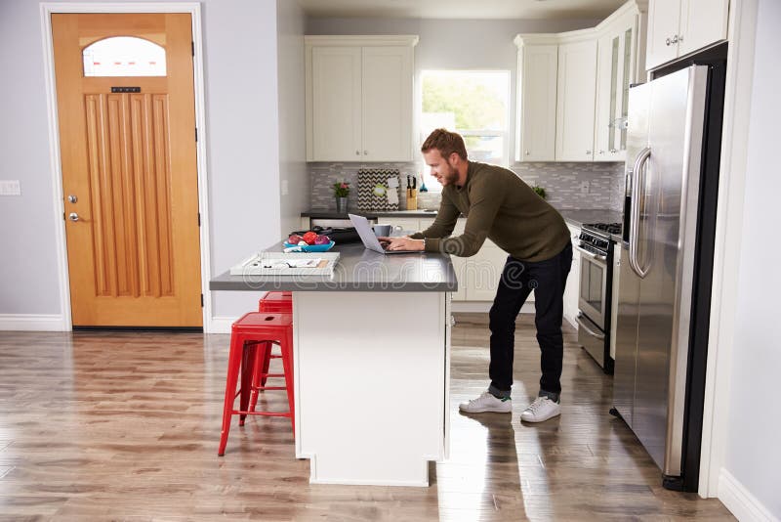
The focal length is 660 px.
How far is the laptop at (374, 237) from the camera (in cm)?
292.8
